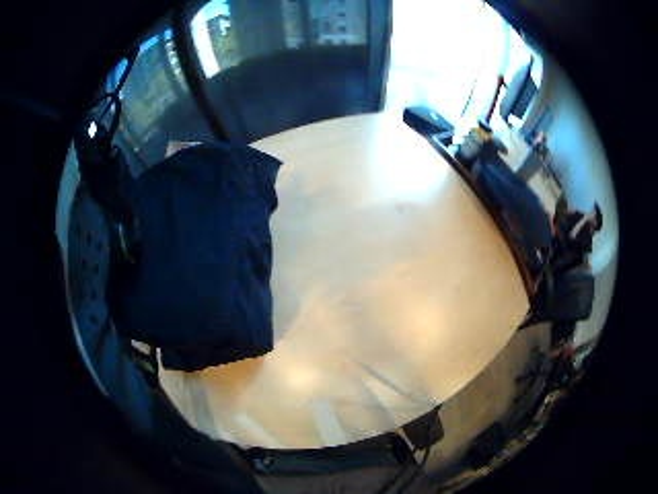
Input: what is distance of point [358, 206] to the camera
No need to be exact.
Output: ~10 inches.
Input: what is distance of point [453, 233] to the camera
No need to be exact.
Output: ~9 inches.
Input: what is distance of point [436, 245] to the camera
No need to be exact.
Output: ~9 inches.
